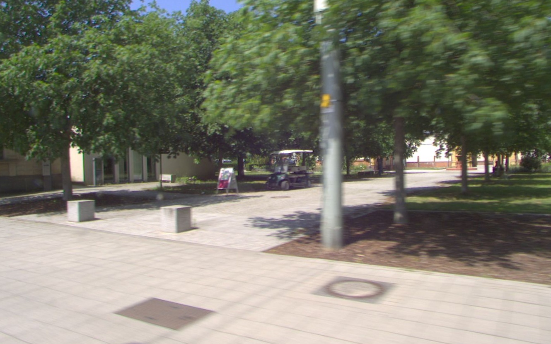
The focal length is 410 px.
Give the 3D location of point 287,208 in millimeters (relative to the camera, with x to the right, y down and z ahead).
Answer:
(374, 1044, 11974)

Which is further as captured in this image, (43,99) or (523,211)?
(43,99)

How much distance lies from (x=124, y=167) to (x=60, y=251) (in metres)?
18.9

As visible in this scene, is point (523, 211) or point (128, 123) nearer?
point (523, 211)

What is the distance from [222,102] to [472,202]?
8823 millimetres

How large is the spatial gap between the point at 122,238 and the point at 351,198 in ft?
28.4

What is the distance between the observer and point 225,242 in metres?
7.22

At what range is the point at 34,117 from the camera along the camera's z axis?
1330cm

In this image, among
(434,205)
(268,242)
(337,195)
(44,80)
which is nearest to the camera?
(337,195)

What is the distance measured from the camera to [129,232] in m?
8.57

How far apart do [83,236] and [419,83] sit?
6786mm

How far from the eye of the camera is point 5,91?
1243 cm

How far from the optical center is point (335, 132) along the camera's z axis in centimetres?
657

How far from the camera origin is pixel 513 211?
9931 mm

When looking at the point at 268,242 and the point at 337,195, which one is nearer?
the point at 337,195

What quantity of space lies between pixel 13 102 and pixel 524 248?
13.6 metres

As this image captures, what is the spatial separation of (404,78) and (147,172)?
901 inches

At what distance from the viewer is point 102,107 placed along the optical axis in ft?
42.2

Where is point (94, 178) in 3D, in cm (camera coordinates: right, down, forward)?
(-997, 36, 2275)

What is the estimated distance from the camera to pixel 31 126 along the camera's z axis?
1338cm

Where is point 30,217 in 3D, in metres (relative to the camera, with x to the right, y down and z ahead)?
(-6.58, 1.17, 11.09)

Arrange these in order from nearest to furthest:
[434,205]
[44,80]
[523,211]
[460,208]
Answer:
1. [523,211]
2. [460,208]
3. [434,205]
4. [44,80]

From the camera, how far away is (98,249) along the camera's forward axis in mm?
6936
